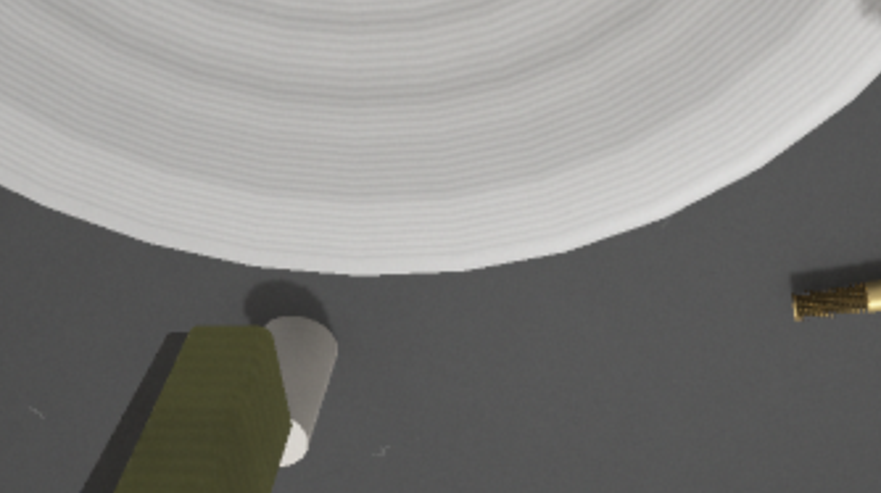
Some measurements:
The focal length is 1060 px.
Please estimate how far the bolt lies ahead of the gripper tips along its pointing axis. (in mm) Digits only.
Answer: 69
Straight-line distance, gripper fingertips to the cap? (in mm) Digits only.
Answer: 107
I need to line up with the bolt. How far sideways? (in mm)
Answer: right: 53
